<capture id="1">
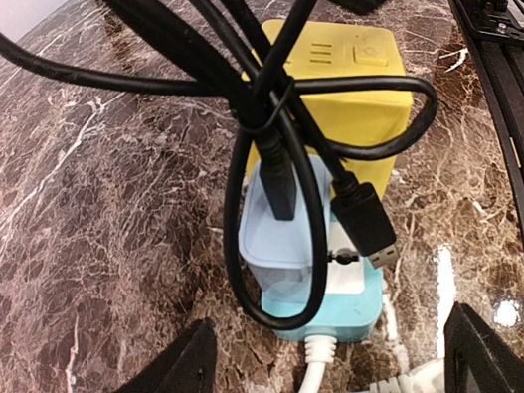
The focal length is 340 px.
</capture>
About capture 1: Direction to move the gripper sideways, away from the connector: left.
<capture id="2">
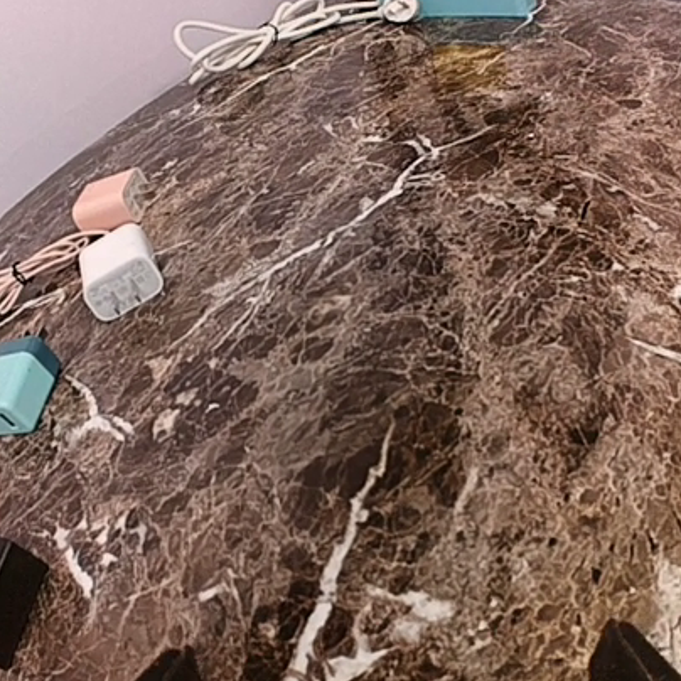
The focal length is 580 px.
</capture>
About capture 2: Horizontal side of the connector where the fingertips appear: right
